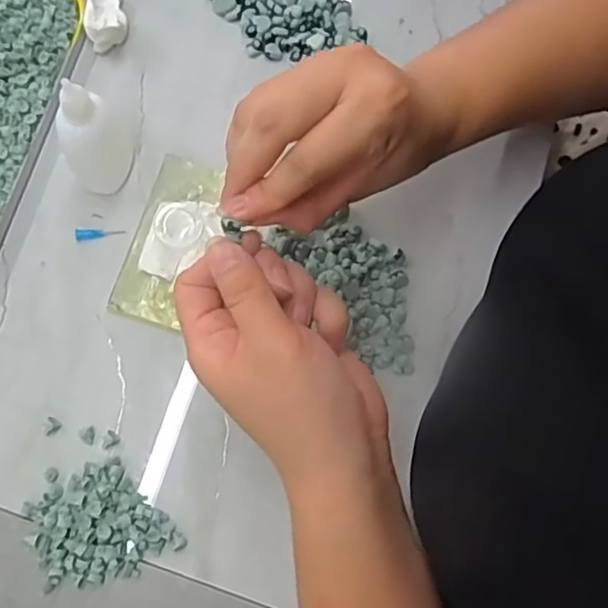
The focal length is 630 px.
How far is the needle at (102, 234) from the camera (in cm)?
39.3
